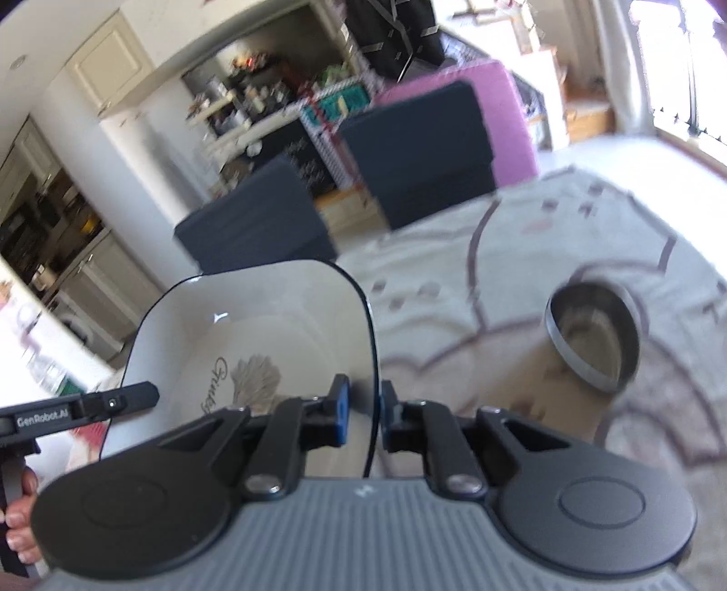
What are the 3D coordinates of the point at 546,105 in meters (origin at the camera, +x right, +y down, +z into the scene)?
(1.175, -1.301, 1.646)

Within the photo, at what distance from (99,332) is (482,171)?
3.103 m

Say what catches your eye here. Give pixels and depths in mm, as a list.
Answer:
- steel bowl (593,334): 268 mm

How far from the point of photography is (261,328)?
0.614 feet

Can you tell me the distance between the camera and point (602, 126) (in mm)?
1720

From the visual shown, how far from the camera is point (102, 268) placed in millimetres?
1966

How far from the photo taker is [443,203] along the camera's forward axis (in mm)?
955

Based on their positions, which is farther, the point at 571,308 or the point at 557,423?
the point at 571,308

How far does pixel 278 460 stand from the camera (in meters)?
0.063

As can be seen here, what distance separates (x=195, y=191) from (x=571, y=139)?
273.3 centimetres

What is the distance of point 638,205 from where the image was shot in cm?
33.7

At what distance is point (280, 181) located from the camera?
79.8 cm

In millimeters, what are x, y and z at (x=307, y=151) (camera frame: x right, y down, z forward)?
(-325, -908, 1787)

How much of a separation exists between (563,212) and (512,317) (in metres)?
0.194

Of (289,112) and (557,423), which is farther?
(289,112)

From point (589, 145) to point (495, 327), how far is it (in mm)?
2296

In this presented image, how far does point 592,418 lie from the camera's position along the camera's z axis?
0.738ft
